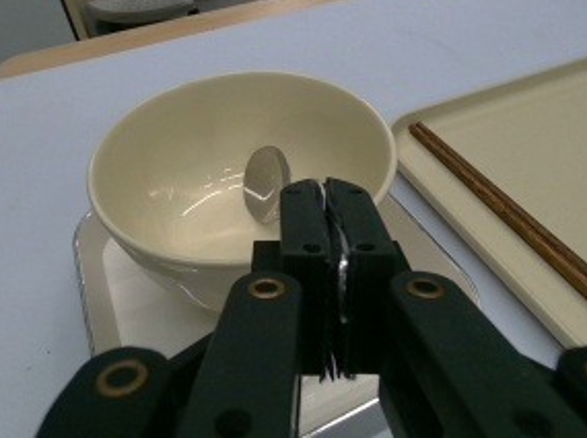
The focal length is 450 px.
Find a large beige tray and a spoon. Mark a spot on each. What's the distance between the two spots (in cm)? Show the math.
Large beige tray: at (583, 134), depth ≈ 27.5 cm
Spoon: at (266, 173), depth ≈ 23.0 cm
Offset in the image plane ≈ 19.8 cm
Depth offset = 27.5 - 23.0 = 4.5 cm
Distance = sqrt(offset in the image plane^2 + depth offset^2) = sqrt(19.8^2 + 4.5^2) = 20.3 cm
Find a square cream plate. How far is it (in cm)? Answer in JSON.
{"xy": [139, 317], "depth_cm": 20.1}
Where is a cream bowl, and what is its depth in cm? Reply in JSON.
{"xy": [176, 151], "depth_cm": 22.1}
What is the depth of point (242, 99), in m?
0.226
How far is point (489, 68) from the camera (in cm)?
34.1
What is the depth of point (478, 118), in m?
0.293
